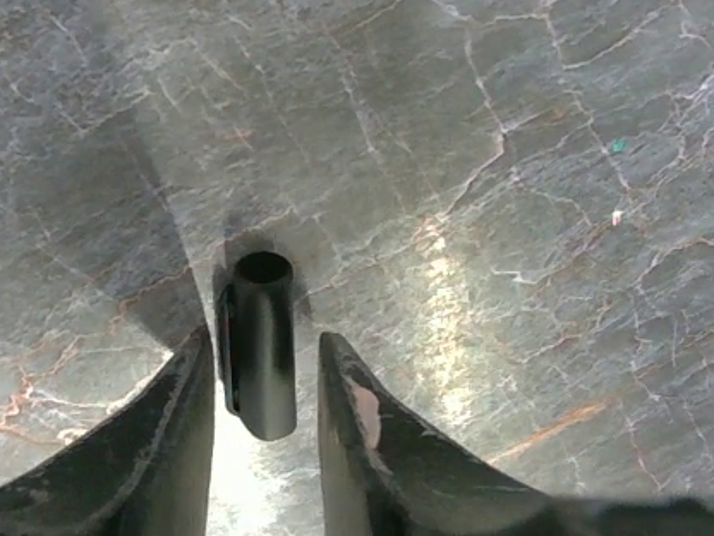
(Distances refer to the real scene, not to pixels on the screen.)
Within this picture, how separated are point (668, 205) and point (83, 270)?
0.121 metres

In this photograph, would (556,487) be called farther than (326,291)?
Yes

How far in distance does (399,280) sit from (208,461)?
0.172 ft

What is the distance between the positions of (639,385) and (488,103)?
0.107 meters

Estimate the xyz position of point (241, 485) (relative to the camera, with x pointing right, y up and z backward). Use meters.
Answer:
(-0.028, -0.053, -0.178)

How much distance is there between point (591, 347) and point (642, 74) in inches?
2.86

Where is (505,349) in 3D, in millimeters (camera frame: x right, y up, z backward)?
(34, -19, -178)

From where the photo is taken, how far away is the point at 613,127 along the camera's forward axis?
5.79 inches

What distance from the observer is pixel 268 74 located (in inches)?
4.58

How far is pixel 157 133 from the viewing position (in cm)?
11.6

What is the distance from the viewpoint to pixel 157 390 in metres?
0.107

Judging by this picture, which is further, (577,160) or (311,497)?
(311,497)

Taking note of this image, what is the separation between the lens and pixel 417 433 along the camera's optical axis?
0.095m

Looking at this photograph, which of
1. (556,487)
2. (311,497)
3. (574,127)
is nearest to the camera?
(574,127)

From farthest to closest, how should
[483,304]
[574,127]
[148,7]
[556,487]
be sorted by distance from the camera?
1. [556,487]
2. [483,304]
3. [574,127]
4. [148,7]

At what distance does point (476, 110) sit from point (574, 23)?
0.021 metres

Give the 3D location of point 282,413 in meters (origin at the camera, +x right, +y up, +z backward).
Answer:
(-0.016, -0.030, -0.152)

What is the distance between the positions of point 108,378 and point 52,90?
0.062 m

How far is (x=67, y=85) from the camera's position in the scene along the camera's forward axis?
0.349 ft

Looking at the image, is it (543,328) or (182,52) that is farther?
(543,328)

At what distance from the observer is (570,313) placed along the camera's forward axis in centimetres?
17.8

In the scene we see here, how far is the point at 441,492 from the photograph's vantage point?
0.247ft

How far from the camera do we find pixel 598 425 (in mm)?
212
